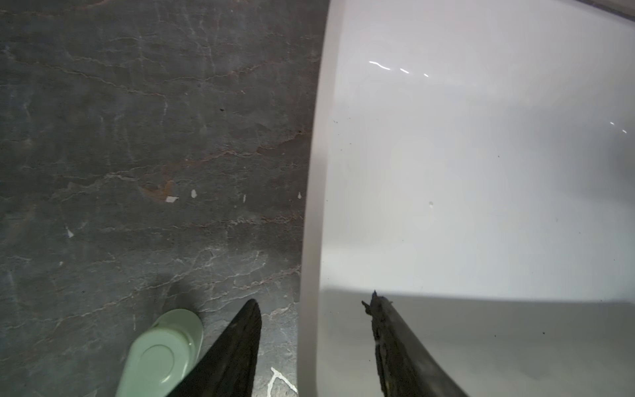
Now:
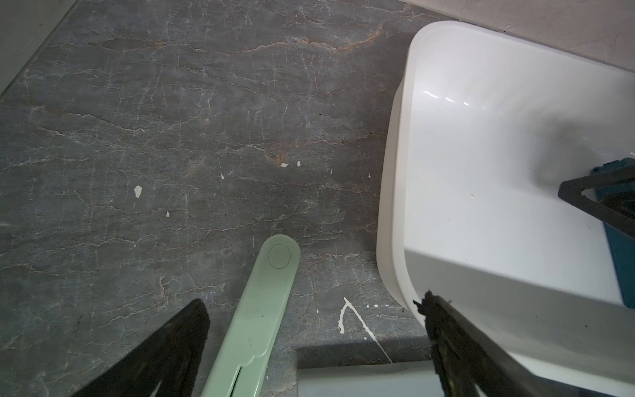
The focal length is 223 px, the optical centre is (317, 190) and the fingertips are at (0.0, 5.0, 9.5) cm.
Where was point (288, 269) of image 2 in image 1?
[172, 376]
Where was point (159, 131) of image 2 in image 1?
out of view
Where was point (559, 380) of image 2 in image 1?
out of view
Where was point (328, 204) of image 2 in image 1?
[243, 247]
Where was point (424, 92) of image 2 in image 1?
[369, 63]
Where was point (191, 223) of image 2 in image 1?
[28, 315]
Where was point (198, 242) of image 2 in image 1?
[44, 341]
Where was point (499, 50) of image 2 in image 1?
out of view
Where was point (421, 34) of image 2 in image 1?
out of view
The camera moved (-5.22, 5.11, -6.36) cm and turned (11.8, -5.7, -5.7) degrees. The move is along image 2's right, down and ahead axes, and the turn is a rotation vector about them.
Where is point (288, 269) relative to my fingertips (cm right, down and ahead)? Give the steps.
Same point in image 1: (172, 376)
Lens distortion: small
With the camera's turn undone = (172, 376) rotated by (-11.8, 5.7, 5.7) degrees = (153, 435)
Parallax in y = 435 - 269 = 166 px
Pixels from centre = 435 - 190 = 245 px
Depth = (focal length * move down - pixels from centre * move ahead) / parallax = (223 * 5.11 - 245 * (-6.36)) / 166 = (1139.53 - (-1558.2)) / 166 = 2697.73 / 166 = 16.3 cm
Right of the camera: about -2.1 cm
Down from the camera: about 5.4 cm
From the fingertips = (right, down, depth) - fingertips = (-2.1, 5.4, 16.3) - (0.0, 5.0, 9.5) = (-2.1, 0.4, 6.8) cm
Would the fingertips close on that exact spot? no
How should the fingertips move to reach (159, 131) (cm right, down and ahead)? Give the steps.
Same point in image 1: out of view, so can't triangulate
Depth by eye: about 21.4 cm
Right of the camera: about -15.2 cm
Down from the camera: about -5.3 cm
From the fingertips = (right, down, depth) - fingertips = (-15.2, -5.3, 21.4) - (0.0, 5.0, 9.5) = (-15.2, -10.3, 11.9) cm
Would the fingertips close on that exact spot? no
